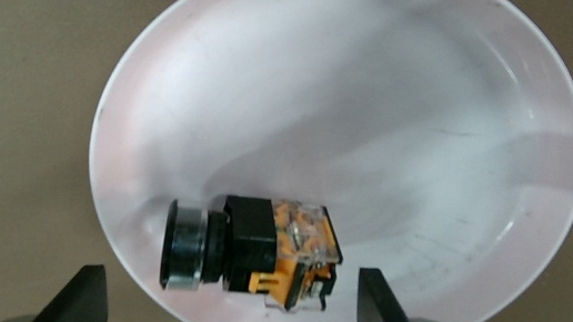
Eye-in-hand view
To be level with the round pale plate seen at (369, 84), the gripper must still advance 0.006m.
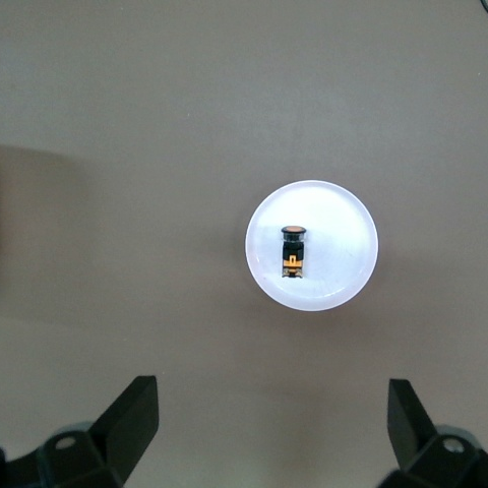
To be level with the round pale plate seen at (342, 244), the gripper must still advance 0.406m.
